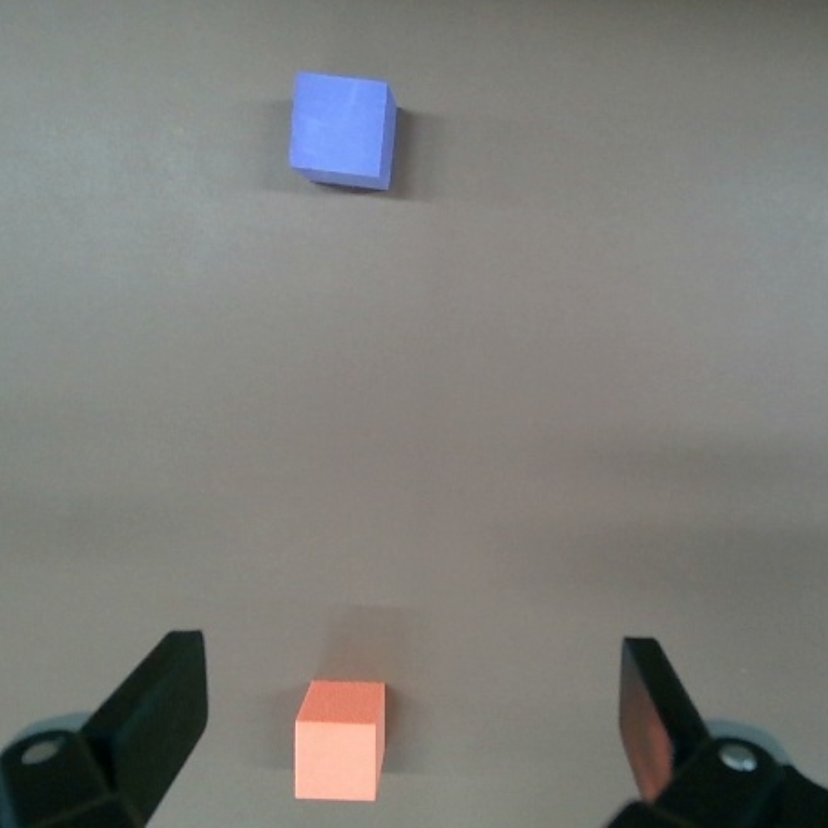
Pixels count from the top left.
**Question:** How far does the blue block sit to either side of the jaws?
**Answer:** Left: 6.7cm.

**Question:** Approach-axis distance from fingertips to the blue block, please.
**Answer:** 32.0cm.

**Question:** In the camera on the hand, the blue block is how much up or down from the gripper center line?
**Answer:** Up: 20.5cm.

